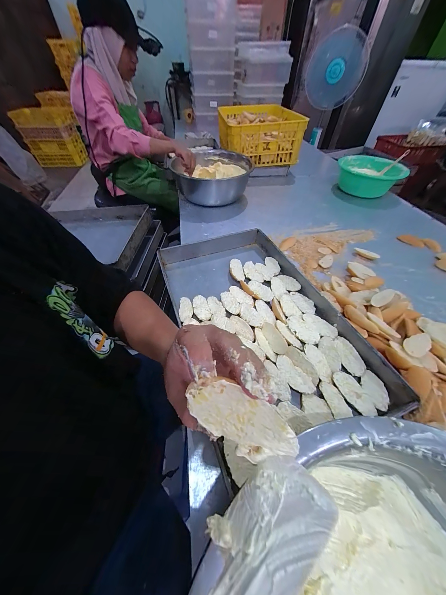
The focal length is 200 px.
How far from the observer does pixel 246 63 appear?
4.903 ft

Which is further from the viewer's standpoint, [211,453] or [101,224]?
[101,224]

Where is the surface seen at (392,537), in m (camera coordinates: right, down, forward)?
(0.219, 0.310, 0.253)

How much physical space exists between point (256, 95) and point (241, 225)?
1554mm

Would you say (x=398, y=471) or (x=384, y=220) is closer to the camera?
(x=398, y=471)

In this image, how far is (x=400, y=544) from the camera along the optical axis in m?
0.253

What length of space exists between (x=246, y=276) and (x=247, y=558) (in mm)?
542

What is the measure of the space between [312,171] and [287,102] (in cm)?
87.1

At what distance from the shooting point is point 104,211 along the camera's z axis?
0.809 metres

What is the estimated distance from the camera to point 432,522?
276 mm

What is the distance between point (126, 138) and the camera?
2.490ft

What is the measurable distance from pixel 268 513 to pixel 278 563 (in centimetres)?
1.9

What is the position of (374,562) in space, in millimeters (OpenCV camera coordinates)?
(184, 323, 238)

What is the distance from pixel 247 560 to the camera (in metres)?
0.114

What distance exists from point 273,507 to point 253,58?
2276mm

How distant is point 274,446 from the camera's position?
0.136 m

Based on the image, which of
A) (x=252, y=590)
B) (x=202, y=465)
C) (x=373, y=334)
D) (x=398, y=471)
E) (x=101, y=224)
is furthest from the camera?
(x=101, y=224)

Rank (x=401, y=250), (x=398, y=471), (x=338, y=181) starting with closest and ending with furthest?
1. (x=398, y=471)
2. (x=401, y=250)
3. (x=338, y=181)

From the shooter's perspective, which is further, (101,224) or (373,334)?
(101,224)

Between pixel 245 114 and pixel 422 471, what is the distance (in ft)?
5.616

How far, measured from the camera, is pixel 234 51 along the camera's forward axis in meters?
1.511

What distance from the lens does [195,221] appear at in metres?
0.832

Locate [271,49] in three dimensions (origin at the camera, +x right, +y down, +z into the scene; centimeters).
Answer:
(31.8, -162.6, 128.3)
